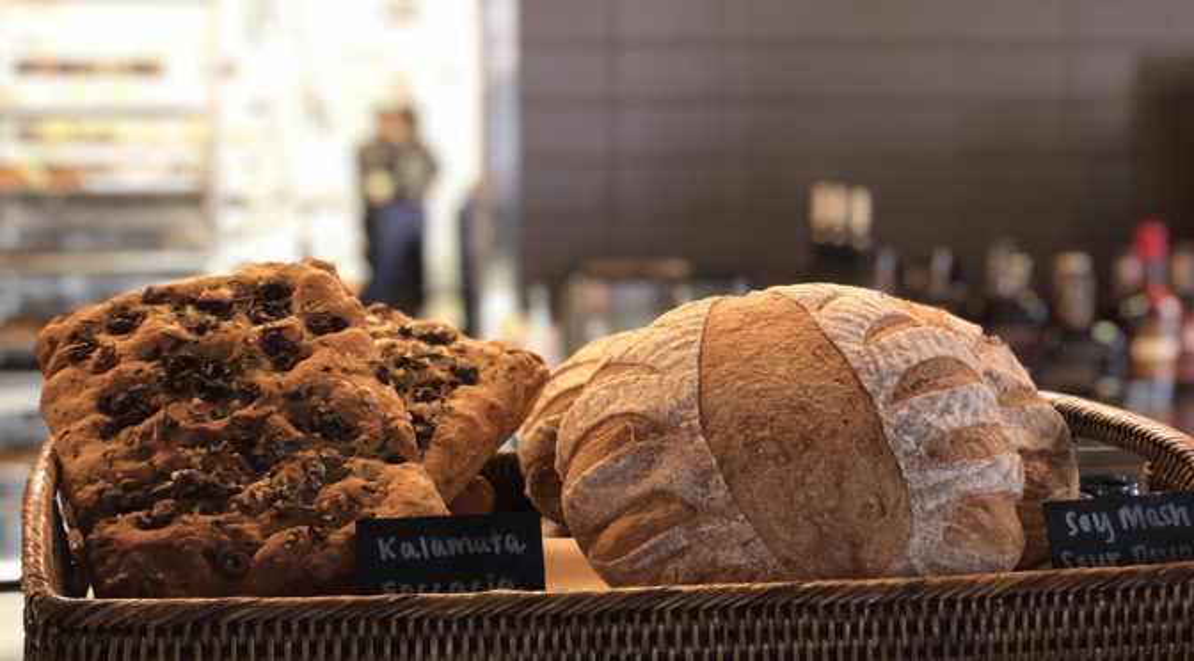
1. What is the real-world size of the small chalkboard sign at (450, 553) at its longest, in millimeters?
95 mm.
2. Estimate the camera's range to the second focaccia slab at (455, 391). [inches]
53.9 in.
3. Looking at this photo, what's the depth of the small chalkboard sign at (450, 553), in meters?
1.213 m.
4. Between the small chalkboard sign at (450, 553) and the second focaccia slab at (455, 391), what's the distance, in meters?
0.174 m.
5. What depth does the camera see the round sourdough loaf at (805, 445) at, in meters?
1.245 m.
